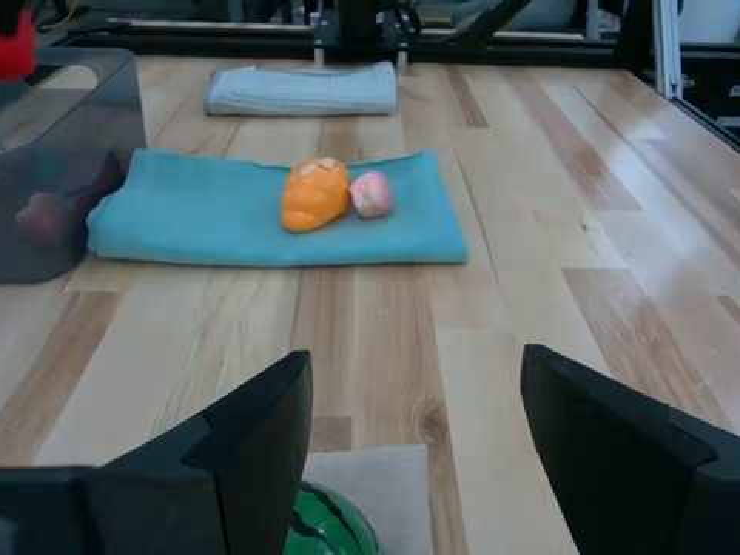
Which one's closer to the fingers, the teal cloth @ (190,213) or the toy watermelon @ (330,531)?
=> the toy watermelon
